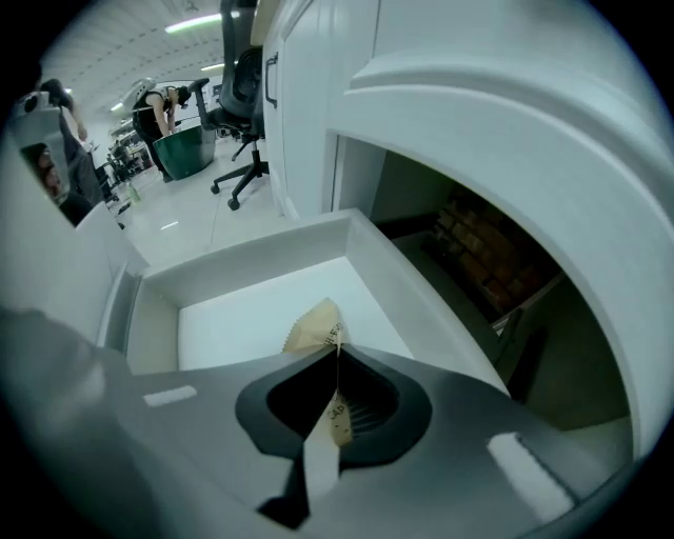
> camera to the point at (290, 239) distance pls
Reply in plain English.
The range from the camera to the point at (290, 239) is 158 millimetres.
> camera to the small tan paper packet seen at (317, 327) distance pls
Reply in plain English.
The range from the camera to the small tan paper packet seen at (317, 327) is 122 millimetres.
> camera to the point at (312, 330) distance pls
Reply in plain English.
The range from the camera to the point at (312, 330) is 122 millimetres.
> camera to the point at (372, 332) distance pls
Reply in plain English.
The range from the camera to the point at (372, 332) is 149 millimetres.
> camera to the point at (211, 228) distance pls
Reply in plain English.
The range from the camera to the point at (211, 228) is 702 millimetres.
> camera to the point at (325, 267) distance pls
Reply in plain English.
The range from the camera to the point at (325, 267) is 190 millimetres.
